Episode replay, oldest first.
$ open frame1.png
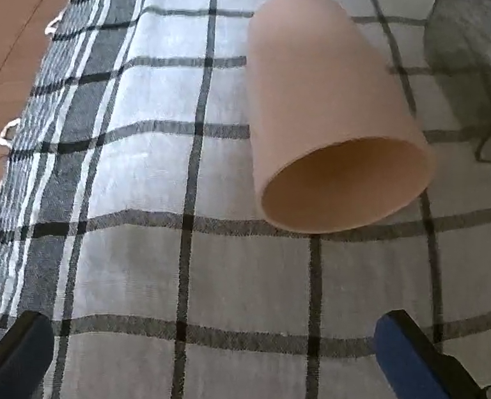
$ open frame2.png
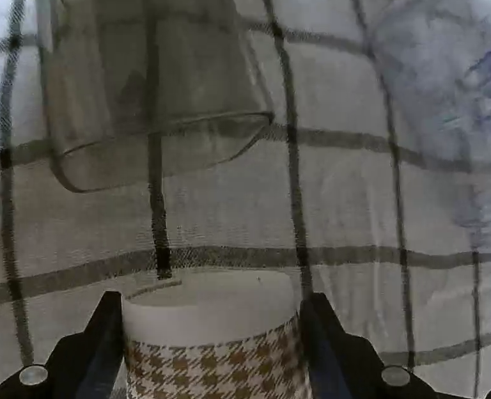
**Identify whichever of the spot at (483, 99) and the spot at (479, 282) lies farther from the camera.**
spot at (479, 282)

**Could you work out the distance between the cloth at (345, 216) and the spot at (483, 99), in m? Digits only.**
0.080

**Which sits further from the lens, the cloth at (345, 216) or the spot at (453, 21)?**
cloth at (345, 216)

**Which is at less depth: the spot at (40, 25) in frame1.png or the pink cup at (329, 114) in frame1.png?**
pink cup at (329, 114) in frame1.png

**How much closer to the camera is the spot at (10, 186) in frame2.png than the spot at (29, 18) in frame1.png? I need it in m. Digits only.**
0.156

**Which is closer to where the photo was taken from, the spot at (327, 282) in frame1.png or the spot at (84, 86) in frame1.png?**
spot at (327, 282) in frame1.png

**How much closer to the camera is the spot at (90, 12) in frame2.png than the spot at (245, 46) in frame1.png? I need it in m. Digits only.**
0.145

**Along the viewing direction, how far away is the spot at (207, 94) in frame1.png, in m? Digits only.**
0.222

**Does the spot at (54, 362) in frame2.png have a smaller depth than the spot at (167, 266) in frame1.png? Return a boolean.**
true

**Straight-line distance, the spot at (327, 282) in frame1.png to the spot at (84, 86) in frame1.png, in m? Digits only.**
0.189

